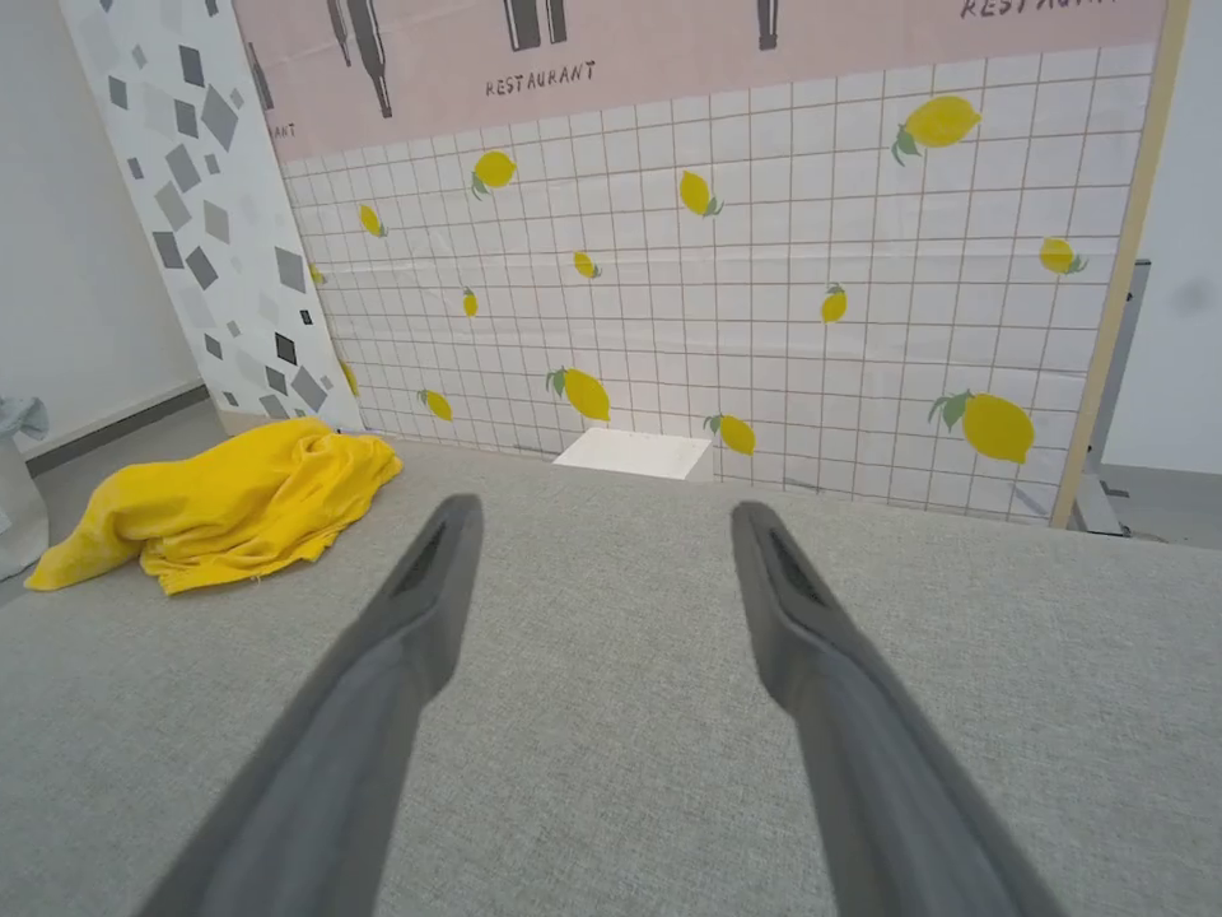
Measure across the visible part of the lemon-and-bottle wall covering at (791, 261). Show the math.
Real size ≈ 120.4 cm
Edge pixels: (309, 261), (1114, 261)
Size in the image = 1114 − 309 = 805 px
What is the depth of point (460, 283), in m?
1.050
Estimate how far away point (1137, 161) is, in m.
0.599
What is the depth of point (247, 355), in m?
1.421
